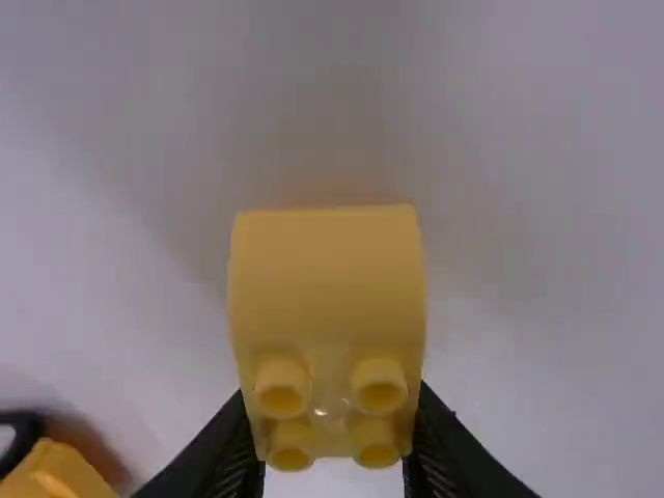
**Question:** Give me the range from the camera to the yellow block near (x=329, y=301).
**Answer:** Approximately 2.5 in.

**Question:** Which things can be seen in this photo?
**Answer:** A yellow toy block with studs, black gripper fingers, part of another yellow object with something black beside it, and a pale surface.

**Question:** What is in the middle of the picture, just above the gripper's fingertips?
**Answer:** It is a yellow toy building block with a curved side and hollow studs.

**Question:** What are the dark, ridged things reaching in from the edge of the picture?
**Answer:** The gripper's fingers

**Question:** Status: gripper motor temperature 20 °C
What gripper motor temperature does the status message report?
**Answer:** 20 °C

